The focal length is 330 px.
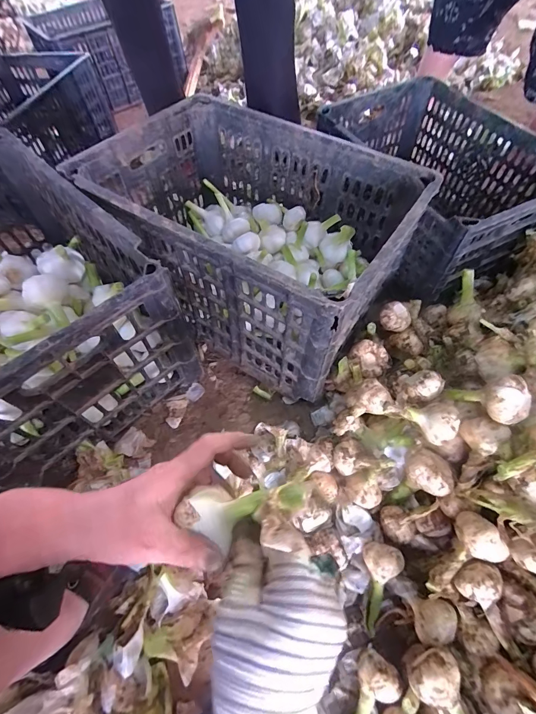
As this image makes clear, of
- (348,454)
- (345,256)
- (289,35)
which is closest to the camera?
(348,454)

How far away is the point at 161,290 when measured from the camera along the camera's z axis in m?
0.410

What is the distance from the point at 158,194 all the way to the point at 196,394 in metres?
0.382

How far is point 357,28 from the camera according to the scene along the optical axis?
128.0 centimetres

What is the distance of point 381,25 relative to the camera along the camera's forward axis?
1244 millimetres

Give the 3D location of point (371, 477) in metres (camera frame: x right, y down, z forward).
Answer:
(0.147, 0.172, 0.471)

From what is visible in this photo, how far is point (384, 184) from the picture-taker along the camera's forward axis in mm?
558

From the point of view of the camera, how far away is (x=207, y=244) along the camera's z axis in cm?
40.7

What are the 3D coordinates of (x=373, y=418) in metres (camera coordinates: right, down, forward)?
(0.167, 0.097, 0.525)

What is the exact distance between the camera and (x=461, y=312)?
572 millimetres

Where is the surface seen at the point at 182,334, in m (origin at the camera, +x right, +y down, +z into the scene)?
(-0.128, -0.033, 0.496)

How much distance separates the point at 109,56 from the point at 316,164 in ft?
3.350

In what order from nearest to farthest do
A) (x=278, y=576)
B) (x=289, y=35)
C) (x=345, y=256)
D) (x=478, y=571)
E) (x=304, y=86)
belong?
(x=278, y=576)
(x=478, y=571)
(x=345, y=256)
(x=289, y=35)
(x=304, y=86)

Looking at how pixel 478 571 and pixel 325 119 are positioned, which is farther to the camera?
pixel 325 119

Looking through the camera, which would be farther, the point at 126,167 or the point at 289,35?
the point at 289,35

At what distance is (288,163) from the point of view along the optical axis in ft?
2.075

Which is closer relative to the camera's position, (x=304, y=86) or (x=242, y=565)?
(x=242, y=565)

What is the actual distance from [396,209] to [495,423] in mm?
379

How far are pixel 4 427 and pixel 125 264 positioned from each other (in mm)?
258

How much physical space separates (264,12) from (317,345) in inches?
34.83

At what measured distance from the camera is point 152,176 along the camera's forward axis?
63.0 centimetres

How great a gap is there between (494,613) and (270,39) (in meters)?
1.205

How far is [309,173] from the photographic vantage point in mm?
623
